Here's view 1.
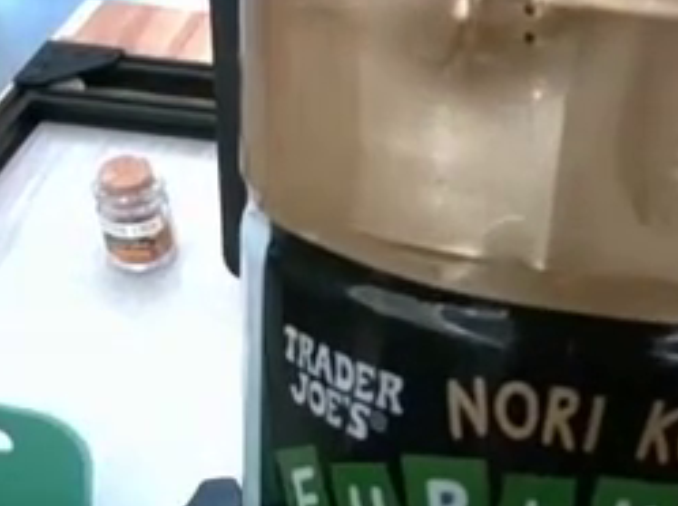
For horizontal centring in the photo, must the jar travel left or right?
right
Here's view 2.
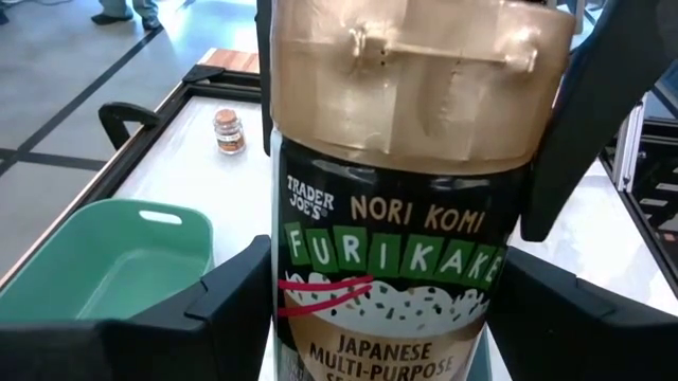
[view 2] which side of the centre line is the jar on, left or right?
left
